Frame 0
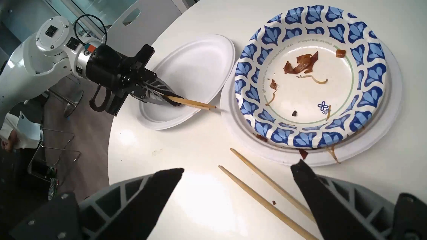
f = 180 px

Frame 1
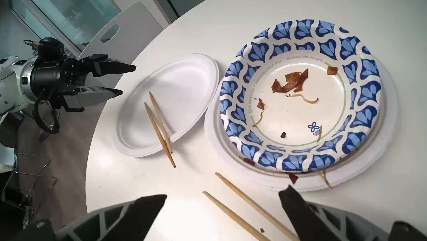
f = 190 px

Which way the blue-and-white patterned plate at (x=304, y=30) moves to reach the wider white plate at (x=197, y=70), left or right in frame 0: left.
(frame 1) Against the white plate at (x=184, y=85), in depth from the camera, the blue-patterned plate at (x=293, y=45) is closer.
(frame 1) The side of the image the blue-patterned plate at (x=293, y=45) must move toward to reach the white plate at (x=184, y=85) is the left.
